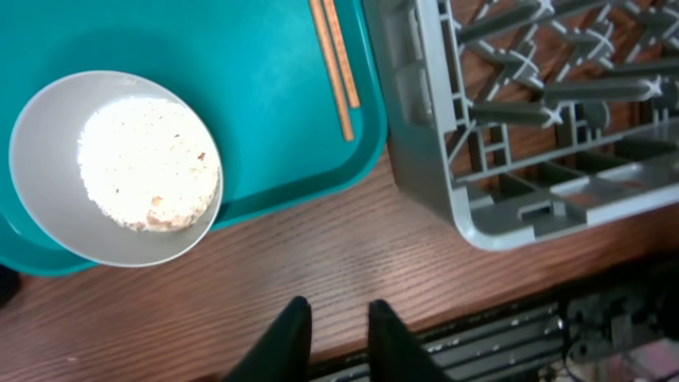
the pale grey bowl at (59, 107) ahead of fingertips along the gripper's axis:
5.2 inches
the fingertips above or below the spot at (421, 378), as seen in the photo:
above
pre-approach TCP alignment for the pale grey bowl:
6.5 inches to the left, then 1.1 inches up
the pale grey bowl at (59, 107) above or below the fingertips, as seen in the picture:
above
